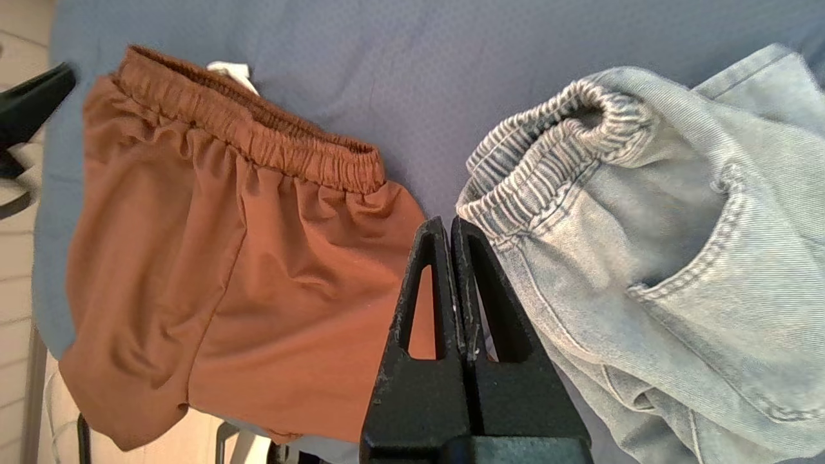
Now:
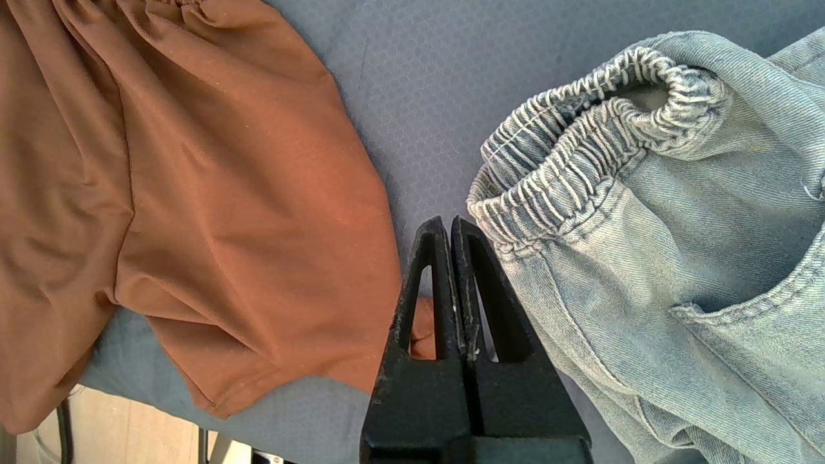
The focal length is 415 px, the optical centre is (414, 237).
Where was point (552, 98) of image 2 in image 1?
[518, 120]
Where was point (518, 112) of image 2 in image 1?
[493, 133]
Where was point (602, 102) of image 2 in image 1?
[559, 122]
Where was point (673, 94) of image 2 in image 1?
[606, 115]
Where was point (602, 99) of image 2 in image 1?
[558, 120]
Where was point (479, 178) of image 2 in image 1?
[467, 188]
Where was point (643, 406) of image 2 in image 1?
[609, 375]
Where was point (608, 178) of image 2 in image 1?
[567, 182]
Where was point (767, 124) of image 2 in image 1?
[685, 136]
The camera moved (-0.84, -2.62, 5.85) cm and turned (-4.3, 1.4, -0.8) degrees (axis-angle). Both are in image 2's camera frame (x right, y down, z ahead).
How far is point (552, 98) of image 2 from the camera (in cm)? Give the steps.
Match in image 1: (518, 120)
Lens distortion: small
Corrected for the turn = (518, 120) rotated by (4.3, -1.4, 0.8) degrees = (512, 88)
Parallax in x = 512 − 552 = -40 px
Pixels from centre = 512 − 414 = 98 px
Depth = (focal length × move right − pixels from centre × move ahead) / parallax = (415 × (-0.84) − 98 × 5.85) / (-40) = (-348.6 − 573.3) / (-40) = -921.9 / (-40) = 23.0 cm
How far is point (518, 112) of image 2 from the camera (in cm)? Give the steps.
Match in image 1: (493, 133)
Lens distortion: small
Corrected for the turn = (493, 133) rotated by (4.3, -1.4, 0.8) degrees = (486, 101)
Parallax in x = 486 − 518 = -32 px
Pixels from centre = 486 − 414 = 72 px
Depth = (focal length × move right − pixels from centre × move ahead) / parallax = (415 × (-0.84) − 72 × 5.85) / (-32) = (-348.6 − 421.2) / (-32) = -769.8 / (-32) = 24.1 cm
